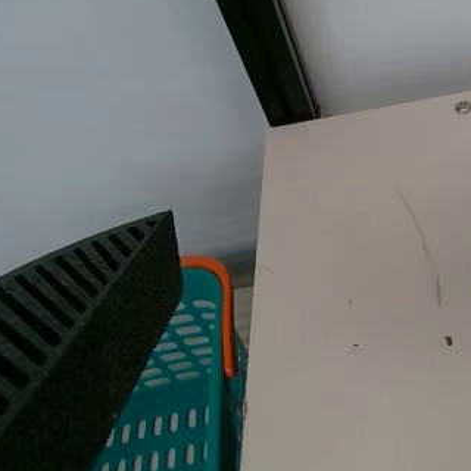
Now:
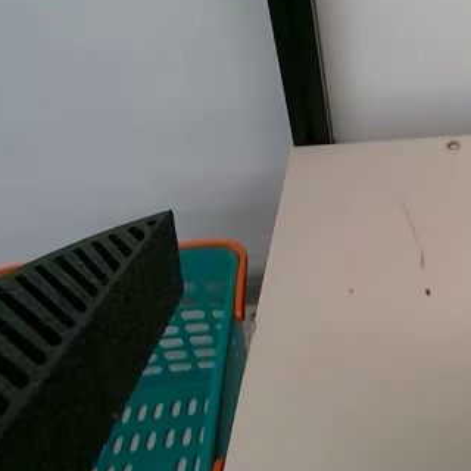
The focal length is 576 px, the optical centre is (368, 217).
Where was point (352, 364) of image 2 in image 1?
[365, 453]
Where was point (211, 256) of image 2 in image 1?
[193, 277]
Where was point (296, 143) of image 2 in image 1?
[271, 122]
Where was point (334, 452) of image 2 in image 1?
out of view
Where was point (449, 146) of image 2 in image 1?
[457, 108]
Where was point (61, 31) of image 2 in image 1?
out of view
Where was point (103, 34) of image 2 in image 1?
[8, 21]
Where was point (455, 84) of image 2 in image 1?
[457, 21]
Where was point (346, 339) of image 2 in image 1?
[355, 416]
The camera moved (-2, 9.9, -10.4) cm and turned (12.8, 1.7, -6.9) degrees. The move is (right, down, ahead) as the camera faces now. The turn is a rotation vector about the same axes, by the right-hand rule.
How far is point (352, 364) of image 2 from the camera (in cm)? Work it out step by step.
In image 1: (365, 453)
Lens distortion: small
Corrected for the turn = (365, 453) rotated by (-12.8, -1.7, 6.9) degrees = (306, 618)
Shift in y = 618 - 364 = 254 px
Pixels from centre = 618 - 217 = 401 px
Depth = (focal length × move down - pixels from centre × move ahead) / shift = (576 × 9.9 - 401 × (-10.4)) / 254 = (5702.4 - (-4170.4)) / 254 = 9872.8 / 254 = 38.9 cm
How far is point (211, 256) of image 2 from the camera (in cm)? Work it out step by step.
In image 1: (193, 277)
Lens distortion: small
Corrected for the turn = (193, 277) rotated by (-12.8, -1.7, 6.9) degrees = (151, 389)
Shift in y = 389 - 256 = 133 px
Pixels from centre = 389 - 217 = 172 px
Depth = (focal length × move down - pixels from centre × move ahead) / shift = (576 × 9.9 - 172 × (-10.4)) / 133 = (5702.4 - (-1788.8)) / 133 = 7491.2 / 133 = 56.3 cm
